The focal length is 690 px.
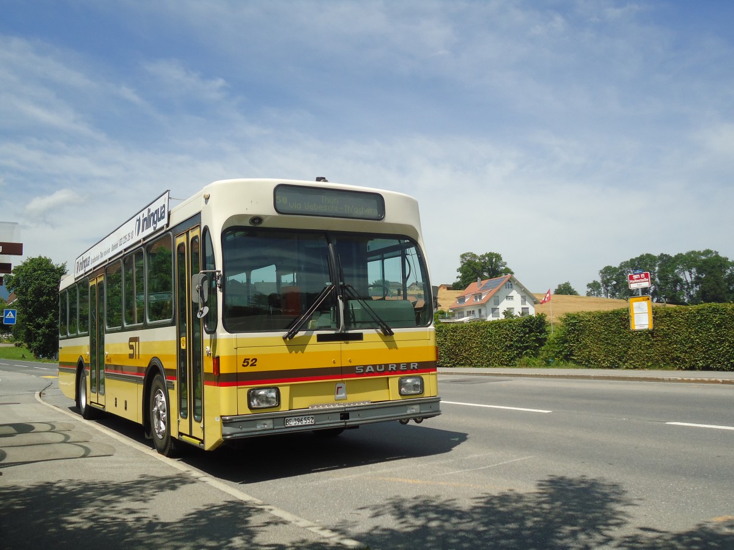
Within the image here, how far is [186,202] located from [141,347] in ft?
8.24

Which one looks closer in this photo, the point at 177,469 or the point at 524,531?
the point at 524,531

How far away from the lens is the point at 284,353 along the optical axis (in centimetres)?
731

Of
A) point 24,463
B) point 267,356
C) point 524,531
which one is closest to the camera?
point 524,531

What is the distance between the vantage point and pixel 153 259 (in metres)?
9.27

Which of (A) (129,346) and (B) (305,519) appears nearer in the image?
(B) (305,519)

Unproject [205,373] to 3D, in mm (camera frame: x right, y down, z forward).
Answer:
(-1721, 1055, 7336)

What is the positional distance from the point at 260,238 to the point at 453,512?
3.51 metres

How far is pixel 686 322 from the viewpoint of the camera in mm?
21016

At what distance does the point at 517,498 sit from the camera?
6.09 metres

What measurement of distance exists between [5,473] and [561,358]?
21087 mm

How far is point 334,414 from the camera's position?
7555mm

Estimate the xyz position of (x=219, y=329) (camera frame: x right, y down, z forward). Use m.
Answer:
(-1.51, 0.56, 7.07)

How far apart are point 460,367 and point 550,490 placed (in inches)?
1001

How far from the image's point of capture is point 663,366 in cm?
2186

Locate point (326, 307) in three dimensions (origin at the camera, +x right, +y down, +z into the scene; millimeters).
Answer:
(-453, 358, 7660)

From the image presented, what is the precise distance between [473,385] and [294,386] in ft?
41.9

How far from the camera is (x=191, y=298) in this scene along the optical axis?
7922 mm

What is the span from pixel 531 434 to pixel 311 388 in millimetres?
3787

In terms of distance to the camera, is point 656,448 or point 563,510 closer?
point 563,510

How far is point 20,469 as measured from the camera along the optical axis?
8.37m

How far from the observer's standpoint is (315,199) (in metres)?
7.91

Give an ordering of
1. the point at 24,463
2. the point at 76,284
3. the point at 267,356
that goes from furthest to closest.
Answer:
the point at 76,284 → the point at 24,463 → the point at 267,356
